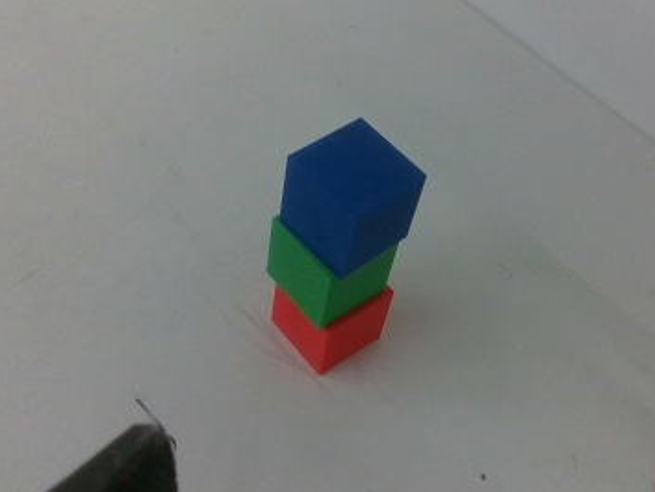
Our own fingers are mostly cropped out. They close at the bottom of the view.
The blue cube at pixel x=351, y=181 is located 295 millimetres from the end effector's fingertips.
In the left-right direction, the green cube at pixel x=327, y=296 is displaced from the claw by 33 millimetres left.
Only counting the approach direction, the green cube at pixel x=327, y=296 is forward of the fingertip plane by 311 millimetres.
